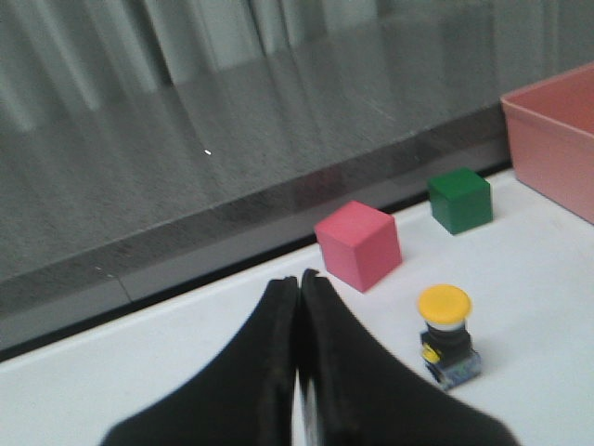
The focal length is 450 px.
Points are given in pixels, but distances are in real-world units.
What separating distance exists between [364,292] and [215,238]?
0.582 ft

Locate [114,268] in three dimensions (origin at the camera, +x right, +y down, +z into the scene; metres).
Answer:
(-0.201, 0.073, 0.502)

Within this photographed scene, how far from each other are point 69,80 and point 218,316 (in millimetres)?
746

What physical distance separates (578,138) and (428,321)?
24.2cm

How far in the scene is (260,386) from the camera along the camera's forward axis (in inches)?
2.71

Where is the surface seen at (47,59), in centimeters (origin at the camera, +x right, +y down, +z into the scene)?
(-52.8, -30.1, 96.9)

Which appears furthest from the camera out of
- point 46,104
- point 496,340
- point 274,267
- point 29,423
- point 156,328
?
point 46,104

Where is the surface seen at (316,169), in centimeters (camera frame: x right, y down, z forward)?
(2.1, -3.7, 51.3)

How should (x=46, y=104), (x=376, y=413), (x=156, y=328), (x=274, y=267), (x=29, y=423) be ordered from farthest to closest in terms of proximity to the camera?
(x=46, y=104) > (x=274, y=267) > (x=156, y=328) > (x=29, y=423) > (x=376, y=413)

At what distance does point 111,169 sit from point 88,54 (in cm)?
44.1

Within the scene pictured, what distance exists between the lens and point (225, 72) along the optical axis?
1.030 metres

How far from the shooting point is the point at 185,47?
3.363ft

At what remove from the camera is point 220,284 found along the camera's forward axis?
54.3 centimetres

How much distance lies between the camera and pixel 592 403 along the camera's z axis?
12.60 inches

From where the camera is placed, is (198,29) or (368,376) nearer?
(368,376)

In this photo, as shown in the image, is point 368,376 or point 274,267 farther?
point 274,267

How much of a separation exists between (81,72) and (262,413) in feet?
3.492

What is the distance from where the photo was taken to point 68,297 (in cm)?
51.4

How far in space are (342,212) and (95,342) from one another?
1.015ft

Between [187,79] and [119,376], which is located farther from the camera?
[187,79]

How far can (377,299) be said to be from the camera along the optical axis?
0.461 meters

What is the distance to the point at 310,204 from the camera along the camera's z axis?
0.535 metres

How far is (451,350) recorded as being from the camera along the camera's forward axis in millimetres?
344
